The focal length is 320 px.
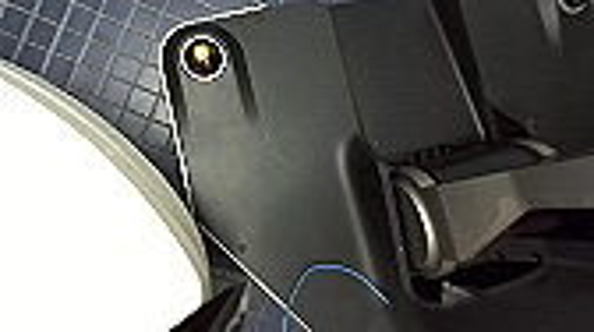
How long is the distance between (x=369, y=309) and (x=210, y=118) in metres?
0.299

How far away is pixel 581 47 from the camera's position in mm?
463

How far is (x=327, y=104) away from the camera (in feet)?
1.313

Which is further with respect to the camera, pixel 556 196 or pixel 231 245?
pixel 231 245

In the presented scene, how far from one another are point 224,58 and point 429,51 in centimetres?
29.9

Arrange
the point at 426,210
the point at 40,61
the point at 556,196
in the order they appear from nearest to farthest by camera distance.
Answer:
the point at 556,196
the point at 426,210
the point at 40,61

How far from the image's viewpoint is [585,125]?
0.462m

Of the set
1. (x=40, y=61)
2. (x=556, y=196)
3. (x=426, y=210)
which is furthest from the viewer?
(x=40, y=61)

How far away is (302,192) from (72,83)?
1.083 ft

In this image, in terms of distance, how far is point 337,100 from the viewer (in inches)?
15.83

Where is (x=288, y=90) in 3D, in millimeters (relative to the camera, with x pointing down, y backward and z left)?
(-106, -398, 5)

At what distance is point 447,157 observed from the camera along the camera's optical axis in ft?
1.269

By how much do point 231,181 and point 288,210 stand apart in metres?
0.075

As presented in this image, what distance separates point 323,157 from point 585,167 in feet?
0.811

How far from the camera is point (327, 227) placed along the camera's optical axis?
15.12 inches

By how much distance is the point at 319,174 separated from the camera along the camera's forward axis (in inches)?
15.34

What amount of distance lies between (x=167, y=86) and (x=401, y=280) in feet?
1.173

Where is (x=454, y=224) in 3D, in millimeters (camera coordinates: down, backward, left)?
(45, -289, -148)

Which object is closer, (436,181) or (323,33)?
(436,181)

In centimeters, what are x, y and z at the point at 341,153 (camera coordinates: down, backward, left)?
(-2.6, -39.4, -6.0)

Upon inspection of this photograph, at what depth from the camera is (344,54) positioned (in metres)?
0.451

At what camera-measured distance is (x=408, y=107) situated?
0.446 m
